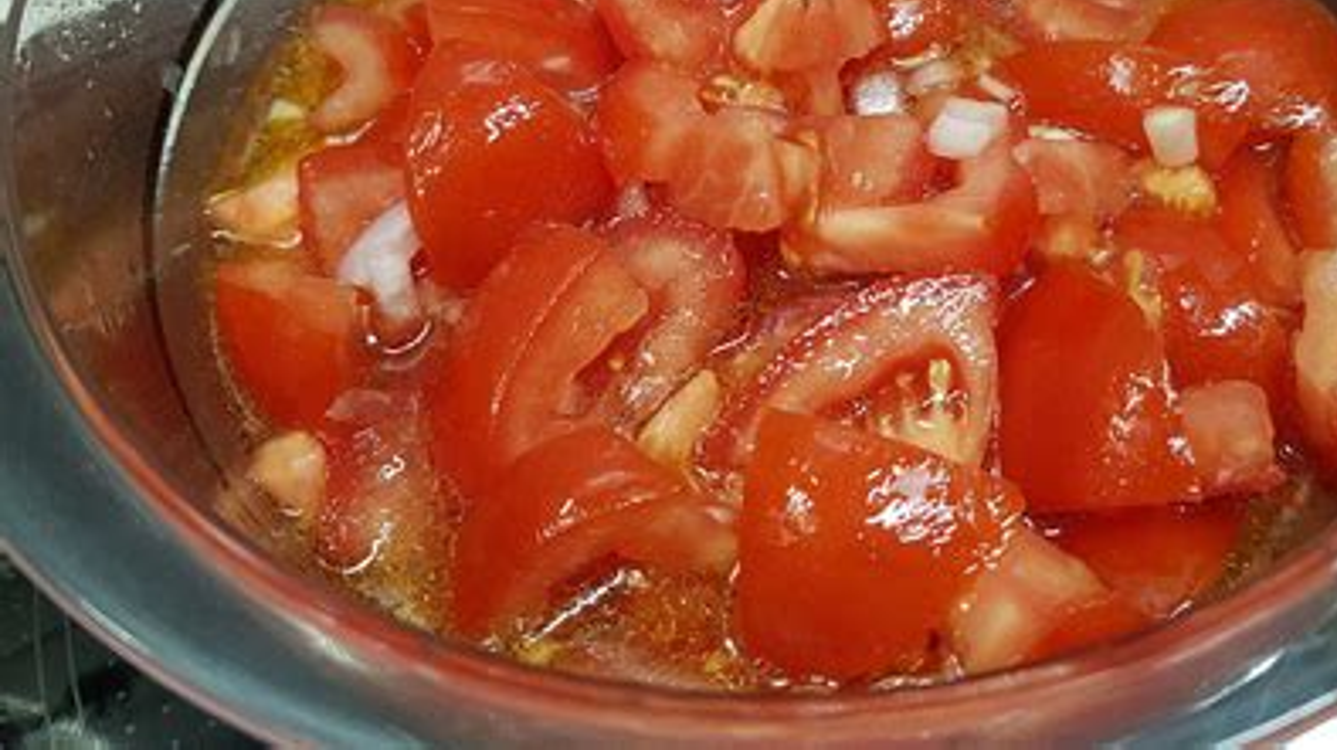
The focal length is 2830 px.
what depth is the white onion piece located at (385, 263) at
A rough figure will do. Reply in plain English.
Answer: About 462 millimetres.
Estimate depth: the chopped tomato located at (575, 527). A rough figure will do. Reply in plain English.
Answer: Somewhere near 407 millimetres.
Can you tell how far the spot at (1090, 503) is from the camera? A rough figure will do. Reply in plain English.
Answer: It's about 427 millimetres away.
